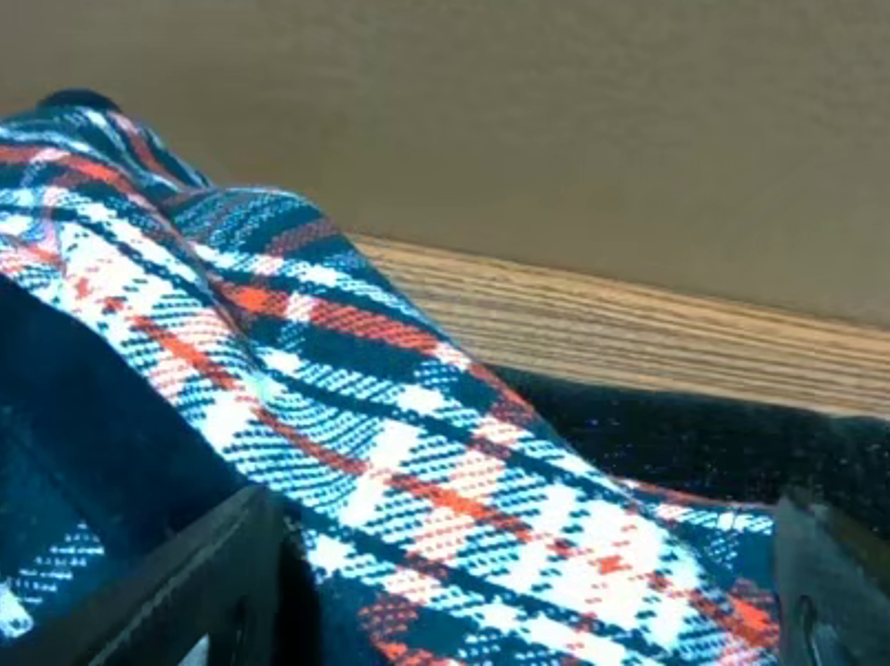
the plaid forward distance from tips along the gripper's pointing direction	3 cm
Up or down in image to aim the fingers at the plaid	up
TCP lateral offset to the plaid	6 cm to the left
